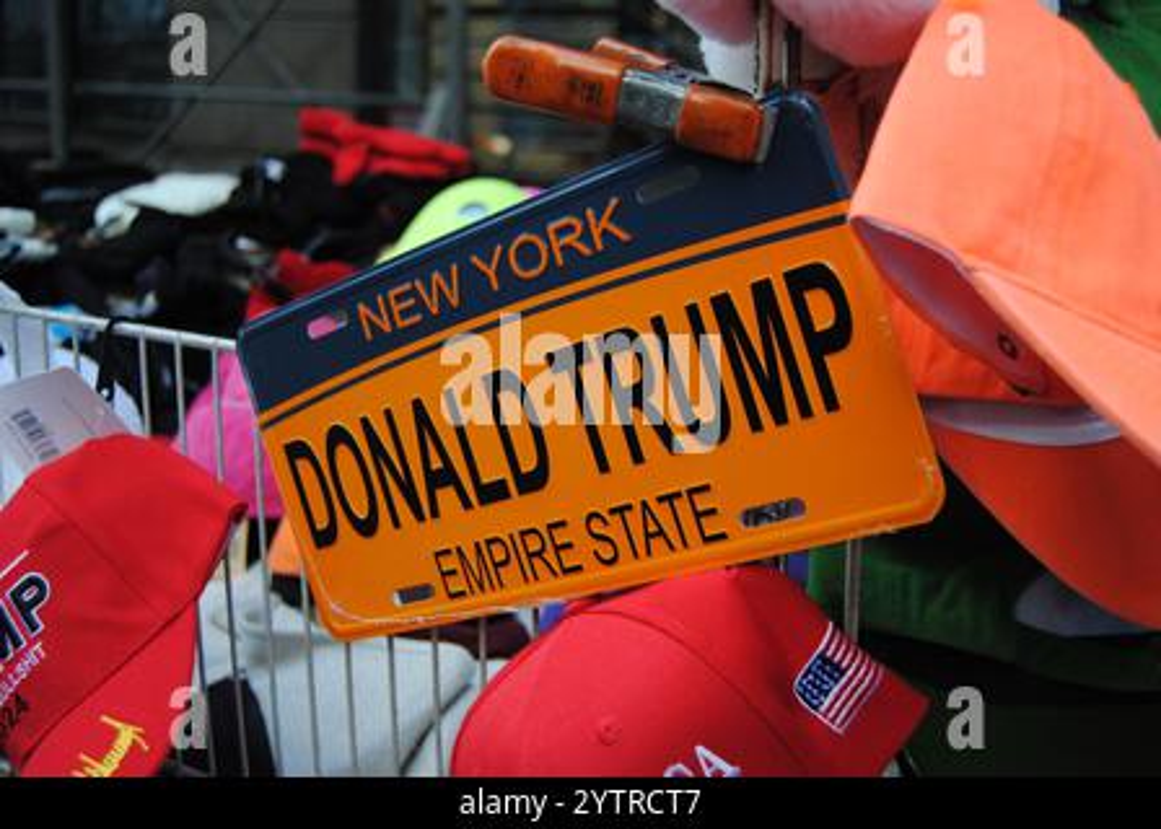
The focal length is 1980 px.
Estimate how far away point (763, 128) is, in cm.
86.8
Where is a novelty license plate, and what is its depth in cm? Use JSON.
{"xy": [597, 392], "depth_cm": 92.8}
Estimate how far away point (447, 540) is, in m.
0.99
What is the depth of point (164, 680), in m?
1.09
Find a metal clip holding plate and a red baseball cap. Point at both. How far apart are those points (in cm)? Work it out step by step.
Metal clip holding plate: at (631, 94), depth ≈ 88.9 cm
Red baseball cap: at (690, 692), depth ≈ 92.9 cm
Gap in the image plane ≈ 27.6 cm
Depth gap = 92.9 - 88.9 = 4.0 cm
Total distance = √(gap in the image plane² + depth gap²) = √(27.6² + 4.0²) = 27.9 cm
